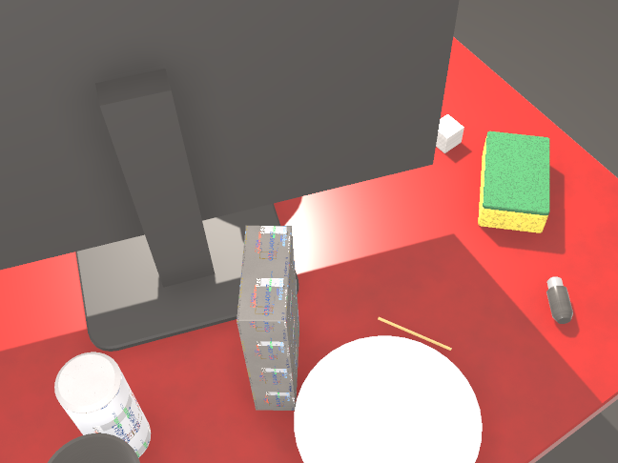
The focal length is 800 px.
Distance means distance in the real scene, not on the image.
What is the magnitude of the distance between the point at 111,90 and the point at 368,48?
0.216 meters

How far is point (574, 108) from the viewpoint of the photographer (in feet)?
6.261

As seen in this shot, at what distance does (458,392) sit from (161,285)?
1.054ft

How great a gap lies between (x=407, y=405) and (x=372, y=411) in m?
0.034

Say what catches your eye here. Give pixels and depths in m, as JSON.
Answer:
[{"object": "can", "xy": [101, 400], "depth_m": 0.631}, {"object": "monitor", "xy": [245, 95], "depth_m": 0.683}, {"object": "cube", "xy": [448, 133], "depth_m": 0.920}]

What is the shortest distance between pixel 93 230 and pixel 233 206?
0.446 ft

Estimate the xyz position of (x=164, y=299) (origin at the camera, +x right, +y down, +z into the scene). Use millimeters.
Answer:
(-149, 70, 825)

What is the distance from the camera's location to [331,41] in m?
0.661

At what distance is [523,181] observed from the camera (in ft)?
2.832

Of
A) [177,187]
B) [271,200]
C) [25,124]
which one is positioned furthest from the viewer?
[271,200]

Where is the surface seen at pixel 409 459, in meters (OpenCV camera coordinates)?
(0.092, 0.209, 0.728)

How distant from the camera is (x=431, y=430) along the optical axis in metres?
0.743

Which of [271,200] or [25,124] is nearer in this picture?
[25,124]

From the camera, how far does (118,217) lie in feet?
2.510

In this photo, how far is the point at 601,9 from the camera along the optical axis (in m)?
2.107

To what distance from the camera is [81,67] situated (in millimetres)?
611

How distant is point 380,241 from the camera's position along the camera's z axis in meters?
0.871

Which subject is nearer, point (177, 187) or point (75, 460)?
point (75, 460)
